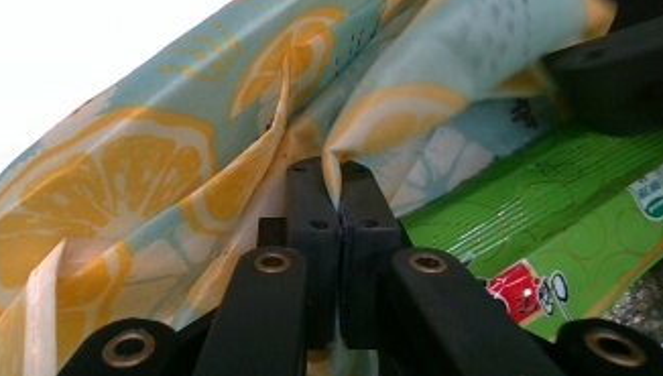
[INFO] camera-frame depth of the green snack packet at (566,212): 10cm.
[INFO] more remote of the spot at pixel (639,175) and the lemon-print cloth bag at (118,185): The spot at pixel (639,175).
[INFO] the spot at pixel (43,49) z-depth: 13cm.
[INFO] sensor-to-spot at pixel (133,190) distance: 8cm.
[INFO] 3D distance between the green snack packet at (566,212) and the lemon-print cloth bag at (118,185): 9cm.
